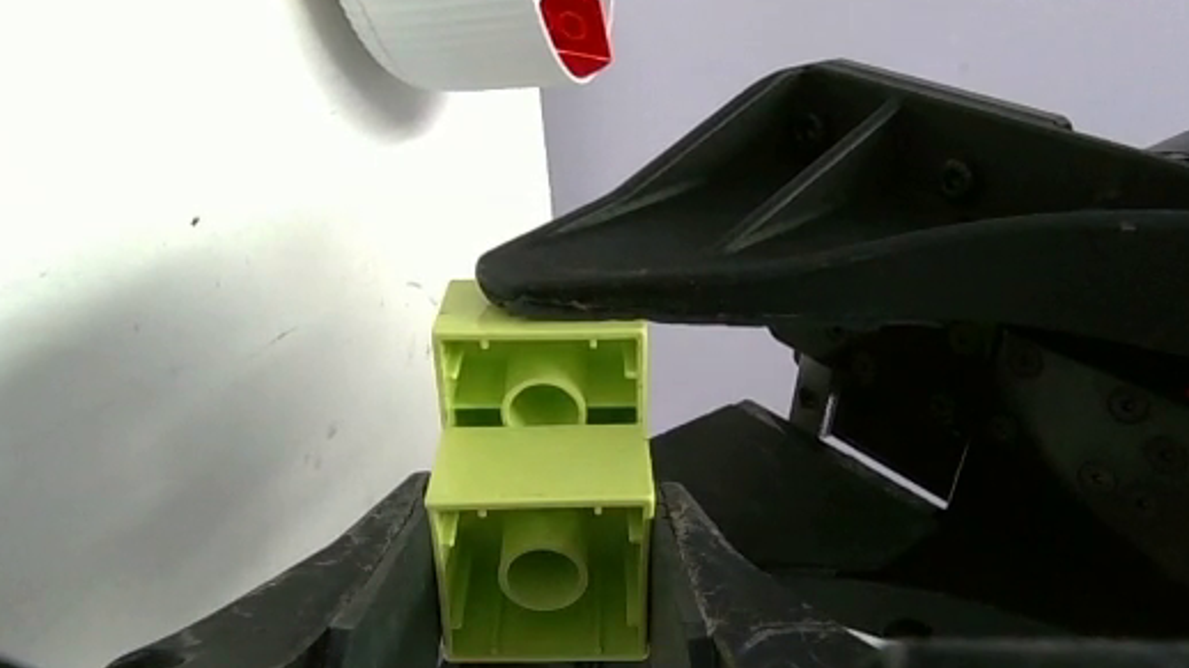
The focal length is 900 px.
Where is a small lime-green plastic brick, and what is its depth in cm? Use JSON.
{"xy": [513, 370], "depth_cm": 14.0}
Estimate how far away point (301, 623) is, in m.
0.085
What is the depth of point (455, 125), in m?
0.495
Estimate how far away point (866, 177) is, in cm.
15.7
